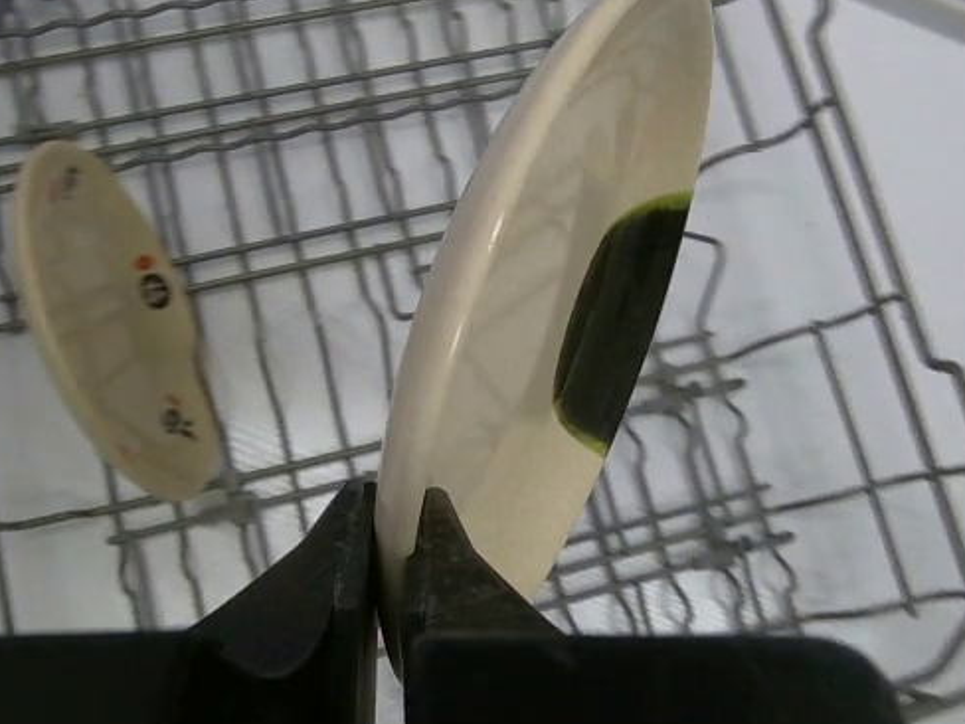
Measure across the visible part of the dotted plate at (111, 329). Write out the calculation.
True size ≈ 14.4 cm
Opposite edges: (33, 150), (194, 494)
Size in pixels = √((194 - 33)² + (494 - 150)²) = 380 px
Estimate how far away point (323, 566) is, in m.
0.102
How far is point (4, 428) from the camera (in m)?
0.375
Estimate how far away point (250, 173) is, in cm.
41.1
